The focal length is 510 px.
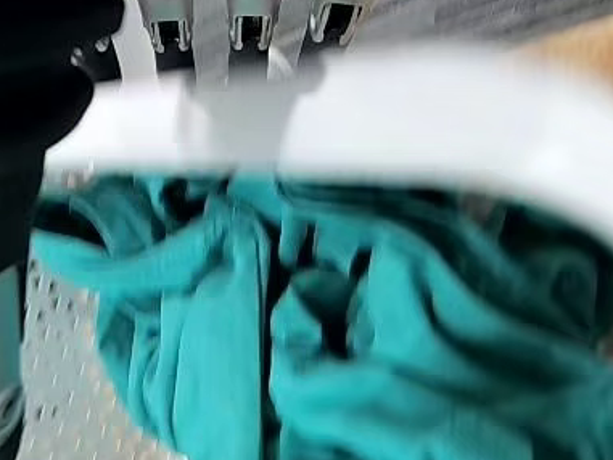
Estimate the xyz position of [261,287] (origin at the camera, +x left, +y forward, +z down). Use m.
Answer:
(0.016, 0.186, 0.021)

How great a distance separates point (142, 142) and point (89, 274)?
10.1 cm

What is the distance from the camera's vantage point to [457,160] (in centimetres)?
12.6

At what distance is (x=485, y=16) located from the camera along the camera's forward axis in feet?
1.81

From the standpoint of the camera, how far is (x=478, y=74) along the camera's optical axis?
0.11 metres

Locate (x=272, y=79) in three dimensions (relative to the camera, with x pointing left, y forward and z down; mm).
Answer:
(8, 121, -36)

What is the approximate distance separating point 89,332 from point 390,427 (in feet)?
0.54

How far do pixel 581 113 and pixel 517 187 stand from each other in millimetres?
24

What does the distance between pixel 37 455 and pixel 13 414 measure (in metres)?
0.21

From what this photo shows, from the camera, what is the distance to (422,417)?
0.15 metres

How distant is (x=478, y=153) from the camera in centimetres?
12.4

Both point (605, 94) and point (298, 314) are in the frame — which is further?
point (298, 314)

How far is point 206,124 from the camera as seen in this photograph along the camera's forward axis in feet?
0.41

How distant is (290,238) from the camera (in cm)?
18.5

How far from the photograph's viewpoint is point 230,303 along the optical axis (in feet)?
0.60

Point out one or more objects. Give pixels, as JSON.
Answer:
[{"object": "teal cloth", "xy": [390, 390]}]

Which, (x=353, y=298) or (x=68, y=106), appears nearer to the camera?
(x=68, y=106)

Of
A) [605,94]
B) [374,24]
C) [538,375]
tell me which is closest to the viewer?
[605,94]
